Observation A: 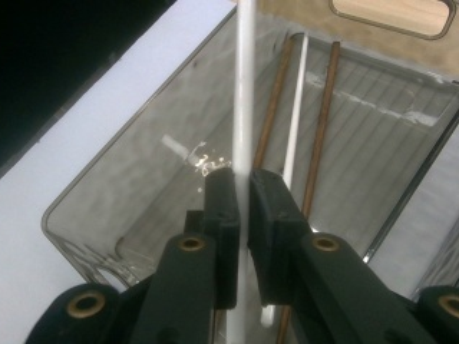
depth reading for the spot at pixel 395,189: 21.5cm
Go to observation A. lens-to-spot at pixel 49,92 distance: 111.8cm
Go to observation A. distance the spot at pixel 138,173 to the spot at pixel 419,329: 20.3cm
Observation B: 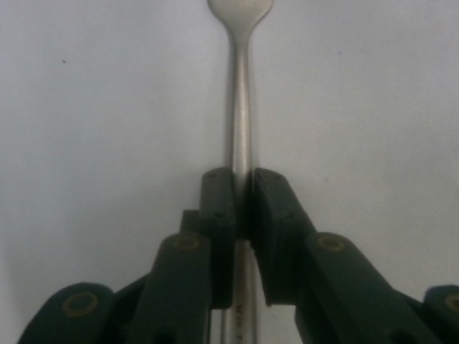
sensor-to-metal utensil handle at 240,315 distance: 9.9cm
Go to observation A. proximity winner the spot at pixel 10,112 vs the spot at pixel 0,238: the spot at pixel 0,238
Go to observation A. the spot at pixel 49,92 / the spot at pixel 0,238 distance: 102.7cm
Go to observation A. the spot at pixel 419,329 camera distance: 4.8cm
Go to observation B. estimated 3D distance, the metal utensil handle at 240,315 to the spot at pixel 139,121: 7.2cm
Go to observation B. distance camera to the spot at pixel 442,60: 11.3cm
